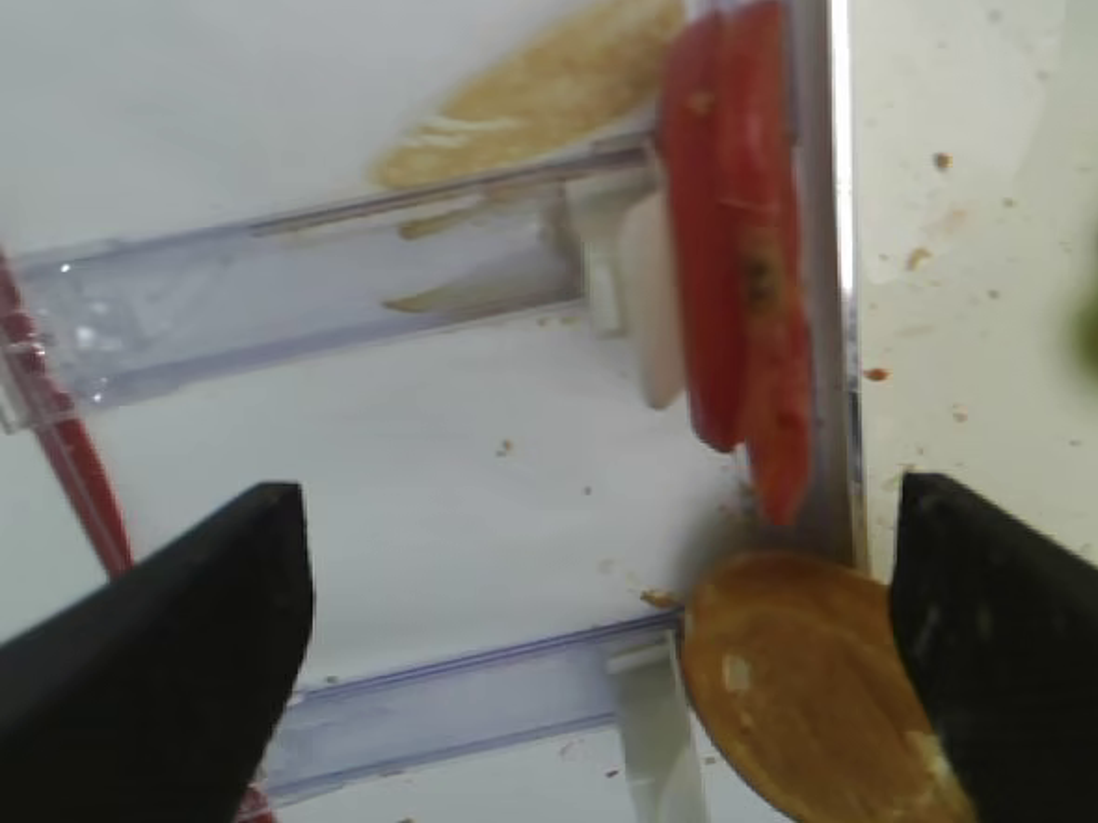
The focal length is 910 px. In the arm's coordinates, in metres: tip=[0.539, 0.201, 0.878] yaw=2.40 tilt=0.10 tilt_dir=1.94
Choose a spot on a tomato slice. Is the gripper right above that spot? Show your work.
Tomato slice: at (704, 244)
Where the gripper would land: (559, 276)
Error right in the picture ≈ 0.022 m
Error up in the picture ≈ 0.025 m
Picture right, in the arm's axes = (cos(yaw), sin(yaw)) = (cos(2.40), sin(2.40)) = (-0.737, 0.675)
Picture up, in the arm's axes = (-sin(yaw), cos(yaw)) = (-0.675, -0.737)
Move = error right · picture right + error up · picture up = 0.022 · (-0.737, 0.675) + 0.025 · (-0.675, -0.737) = (-0.033, -0.004) m
Target = tip + move = (0.539, 0.201) + (-0.033, -0.004) = (0.506, 0.197) m
Distance to move = √((-0.033)² + (-0.004)²) = 0.033 m
Lined up (within 0.02 m)? 0.033 ≥ 0.02, so no
